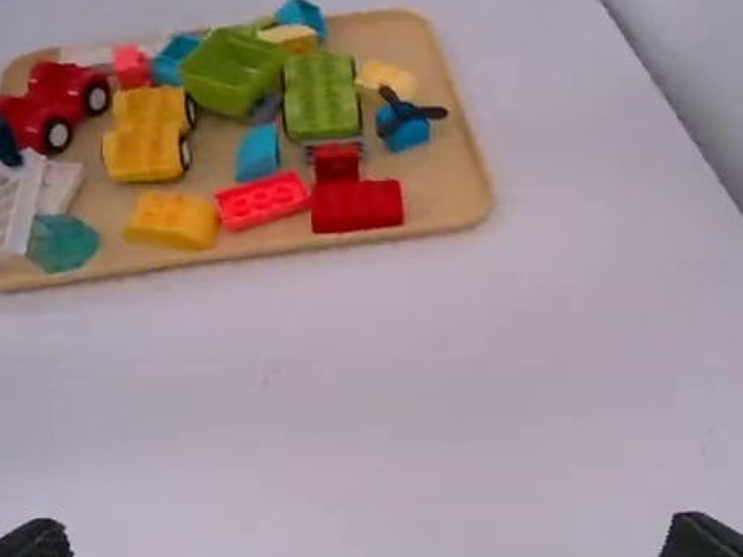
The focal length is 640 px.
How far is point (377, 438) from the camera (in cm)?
37.3
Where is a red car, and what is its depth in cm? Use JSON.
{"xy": [64, 95], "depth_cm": 50.5}
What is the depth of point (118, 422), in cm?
38.1
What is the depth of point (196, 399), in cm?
38.8
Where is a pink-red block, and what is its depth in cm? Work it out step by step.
Pixel: (271, 197)
Edge pixels: (220, 213), (304, 187)
Span in pixels = sqrt((304 - 220)^2 + (213 - 187)^2) = 88 px
Actual span: about 6.3 cm
Distance = focal length * actual span / span in pixels = 640 * 6.3 / 88 = 45.8 cm
